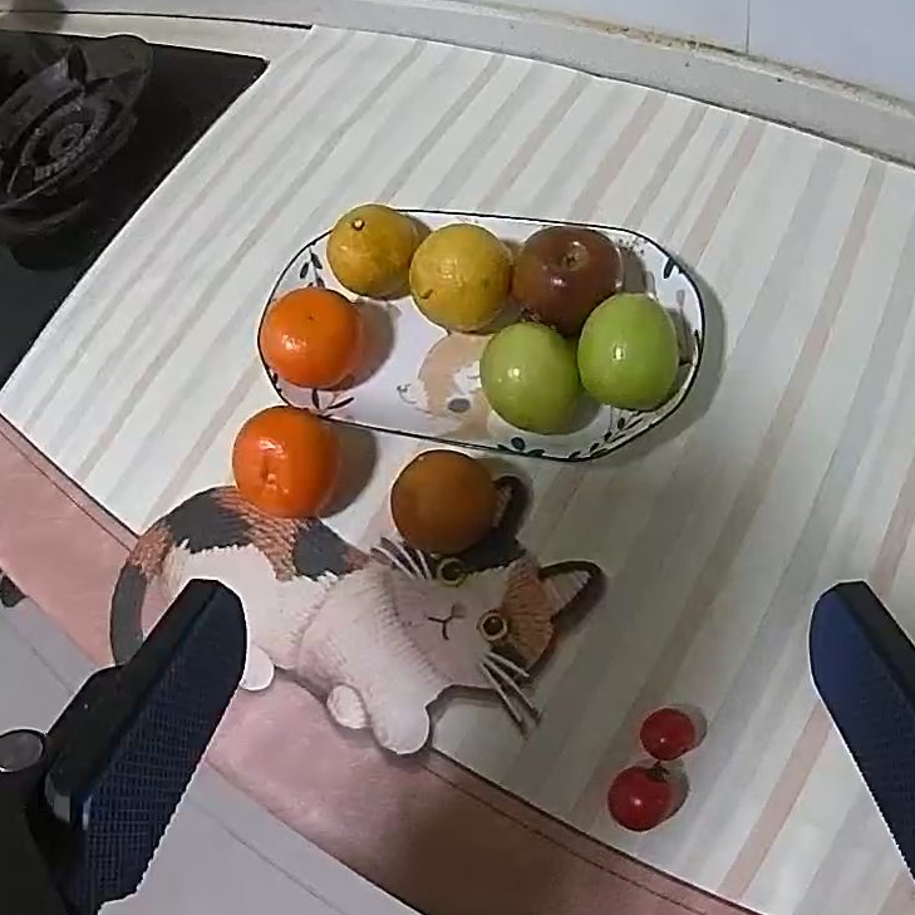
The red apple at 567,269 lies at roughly 0.43 meters from the camera.
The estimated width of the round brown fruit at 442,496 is 0.05 meters.
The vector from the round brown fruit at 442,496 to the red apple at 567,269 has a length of 0.14 meters.
